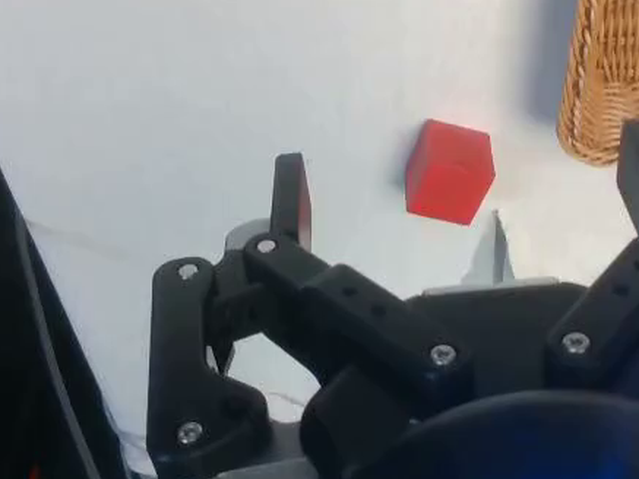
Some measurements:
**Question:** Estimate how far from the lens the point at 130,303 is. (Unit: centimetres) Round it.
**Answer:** approx. 79 centimetres

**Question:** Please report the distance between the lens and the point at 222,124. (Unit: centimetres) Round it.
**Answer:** approx. 65 centimetres

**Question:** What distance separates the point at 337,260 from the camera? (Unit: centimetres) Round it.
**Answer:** approx. 74 centimetres

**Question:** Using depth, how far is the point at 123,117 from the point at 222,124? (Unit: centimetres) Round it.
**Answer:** approx. 7 centimetres

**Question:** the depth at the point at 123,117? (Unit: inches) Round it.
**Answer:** approx. 26 inches

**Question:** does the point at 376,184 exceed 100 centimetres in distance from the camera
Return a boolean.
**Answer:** false

